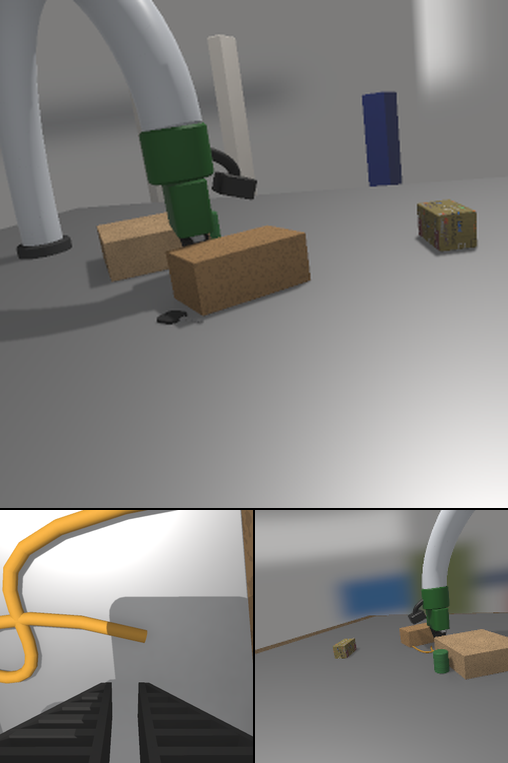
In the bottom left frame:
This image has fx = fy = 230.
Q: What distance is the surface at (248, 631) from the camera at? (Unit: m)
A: 0.090 m
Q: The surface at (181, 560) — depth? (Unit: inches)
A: 3.2 in
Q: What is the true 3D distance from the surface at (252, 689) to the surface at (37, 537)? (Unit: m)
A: 0.100 m
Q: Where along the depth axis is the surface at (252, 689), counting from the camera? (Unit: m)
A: 0.098 m
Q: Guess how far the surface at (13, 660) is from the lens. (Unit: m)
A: 0.095 m
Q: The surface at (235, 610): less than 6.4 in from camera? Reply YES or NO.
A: YES
